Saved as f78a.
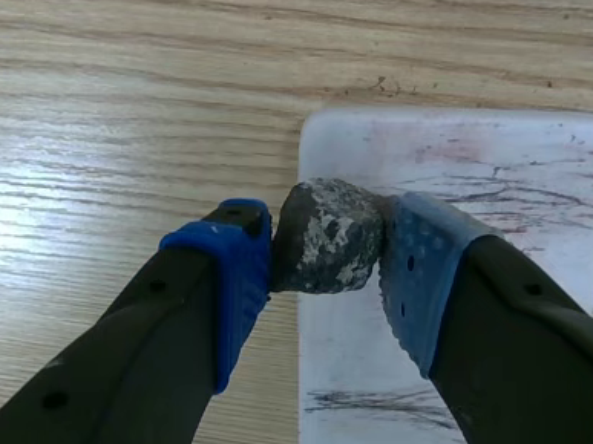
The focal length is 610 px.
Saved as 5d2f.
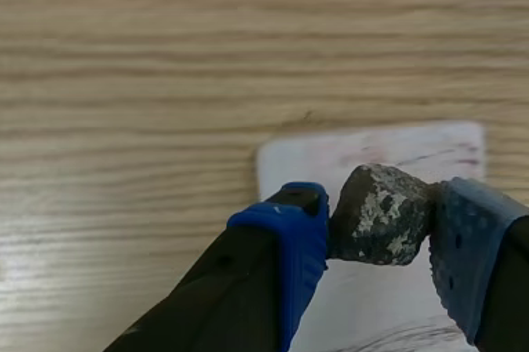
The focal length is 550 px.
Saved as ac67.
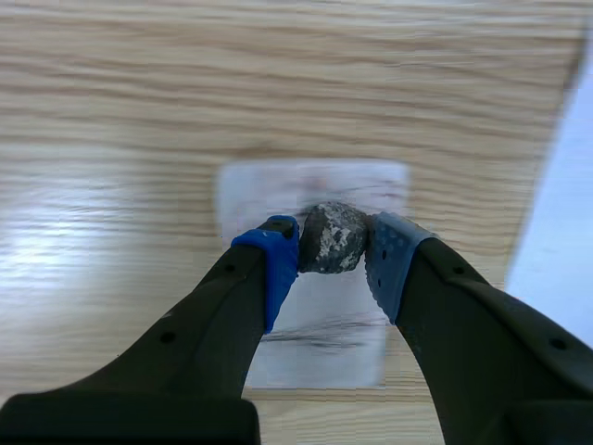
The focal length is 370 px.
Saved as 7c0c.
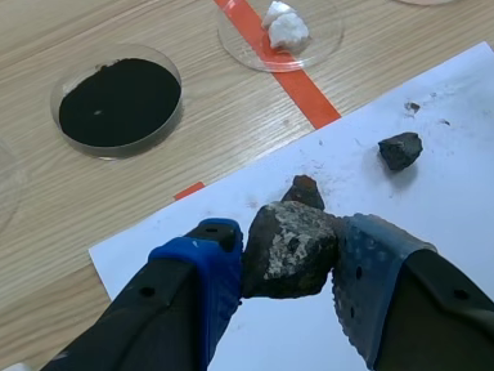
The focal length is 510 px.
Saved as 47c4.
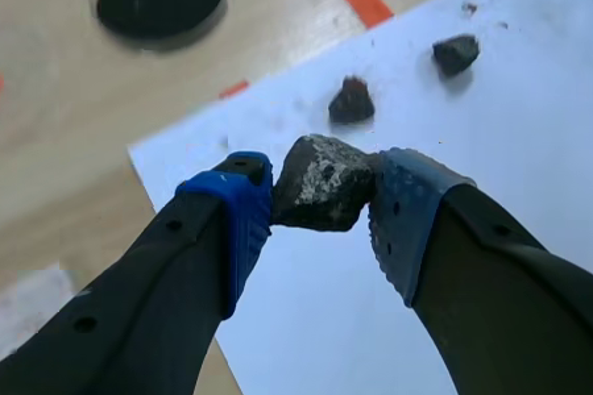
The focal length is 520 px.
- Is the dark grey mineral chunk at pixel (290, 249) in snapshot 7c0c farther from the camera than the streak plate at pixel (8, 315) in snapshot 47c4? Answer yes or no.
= no
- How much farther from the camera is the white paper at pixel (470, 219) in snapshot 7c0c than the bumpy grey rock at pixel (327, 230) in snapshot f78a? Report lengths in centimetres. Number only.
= 16.9
